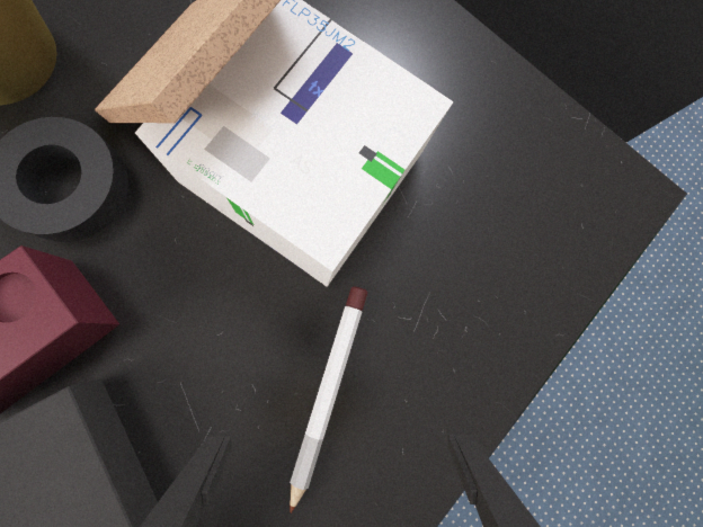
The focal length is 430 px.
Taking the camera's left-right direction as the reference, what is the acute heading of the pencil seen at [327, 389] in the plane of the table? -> 73°
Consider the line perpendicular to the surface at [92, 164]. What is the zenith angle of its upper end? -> 0°
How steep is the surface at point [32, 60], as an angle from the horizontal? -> 81°
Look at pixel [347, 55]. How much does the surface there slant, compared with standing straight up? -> 90°
